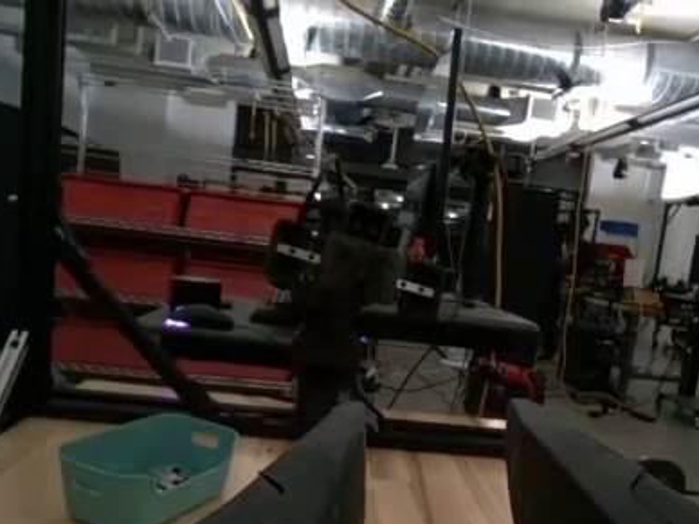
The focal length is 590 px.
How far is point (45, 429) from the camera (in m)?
0.690
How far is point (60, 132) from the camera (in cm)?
68.7
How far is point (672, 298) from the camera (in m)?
4.395
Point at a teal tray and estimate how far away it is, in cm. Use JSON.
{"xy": [125, 496], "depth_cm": 46.6}
